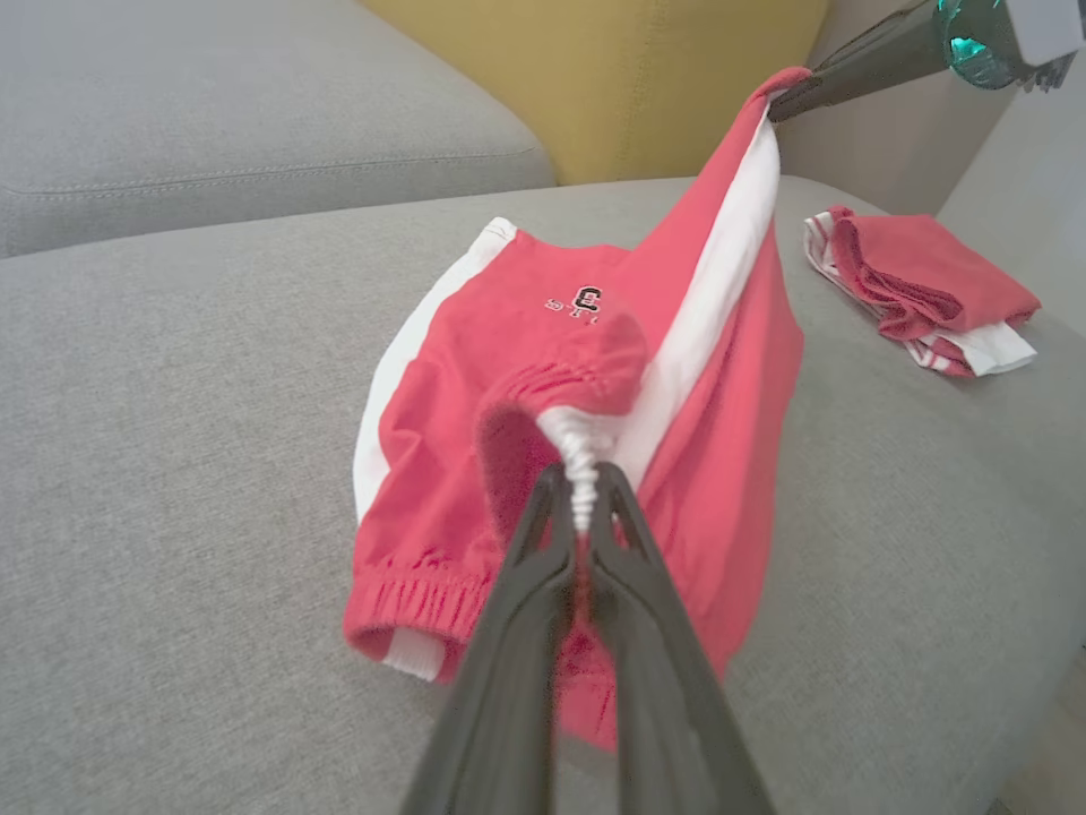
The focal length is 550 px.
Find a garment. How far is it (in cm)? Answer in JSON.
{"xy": [948, 303], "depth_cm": 37.4}
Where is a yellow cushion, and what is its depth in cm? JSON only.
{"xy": [627, 75], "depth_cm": 60.9}
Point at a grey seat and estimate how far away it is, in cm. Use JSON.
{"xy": [113, 386], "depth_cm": 23.0}
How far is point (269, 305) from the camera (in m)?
0.287
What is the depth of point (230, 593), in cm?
18.4
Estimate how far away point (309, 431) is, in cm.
23.4
